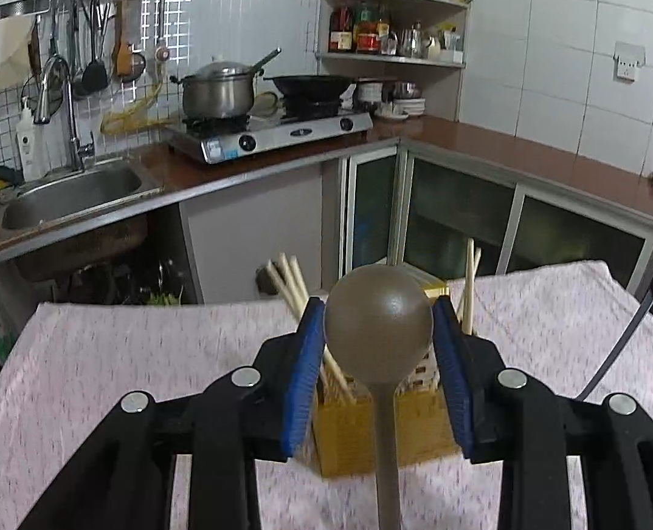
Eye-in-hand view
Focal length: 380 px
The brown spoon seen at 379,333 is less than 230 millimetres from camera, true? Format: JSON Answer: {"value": true}
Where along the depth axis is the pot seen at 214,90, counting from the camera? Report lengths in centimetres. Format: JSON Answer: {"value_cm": 105.8}
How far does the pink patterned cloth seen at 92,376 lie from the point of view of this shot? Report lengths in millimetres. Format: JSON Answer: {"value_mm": 413}
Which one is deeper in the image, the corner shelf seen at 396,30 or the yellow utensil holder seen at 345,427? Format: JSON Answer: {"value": "corner shelf"}
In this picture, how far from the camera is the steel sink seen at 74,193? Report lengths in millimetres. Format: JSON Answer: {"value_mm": 928}
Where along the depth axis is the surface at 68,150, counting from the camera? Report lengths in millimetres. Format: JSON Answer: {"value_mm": 1073}
